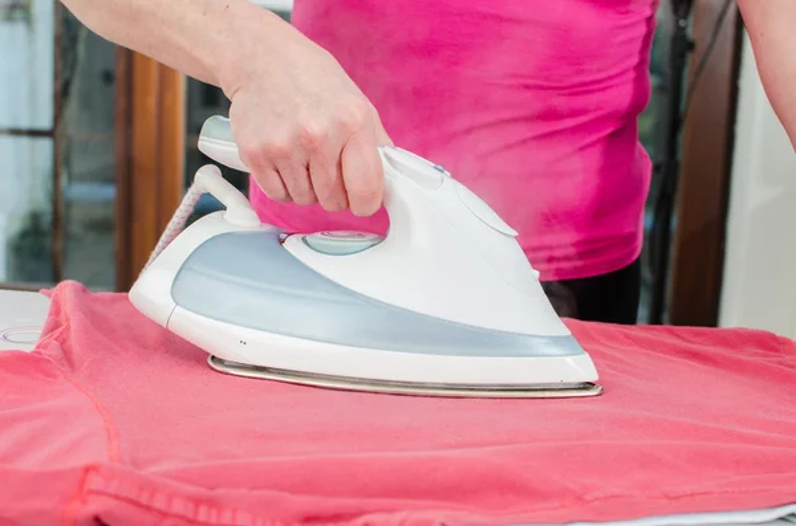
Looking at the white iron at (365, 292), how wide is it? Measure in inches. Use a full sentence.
The real-world width of the white iron at (365, 292) is close to 5.6 in.
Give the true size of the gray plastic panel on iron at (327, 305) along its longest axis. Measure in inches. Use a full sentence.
In real life, the gray plastic panel on iron at (327, 305) is about 9.5 in long.
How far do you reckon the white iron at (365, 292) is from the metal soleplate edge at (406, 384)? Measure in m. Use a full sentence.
The segment joining the white iron at (365, 292) and the metal soleplate edge at (406, 384) has a length of 0.063 m.
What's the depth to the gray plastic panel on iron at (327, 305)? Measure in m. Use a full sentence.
The camera is separated from the gray plastic panel on iron at (327, 305) by 0.774 m.
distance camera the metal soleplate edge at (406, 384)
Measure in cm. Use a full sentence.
Measured from the camera, the metal soleplate edge at (406, 384) is 75.2 cm away.
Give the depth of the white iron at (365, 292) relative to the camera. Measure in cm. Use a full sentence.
The distance from the camera to the white iron at (365, 292) is 77.8 cm.
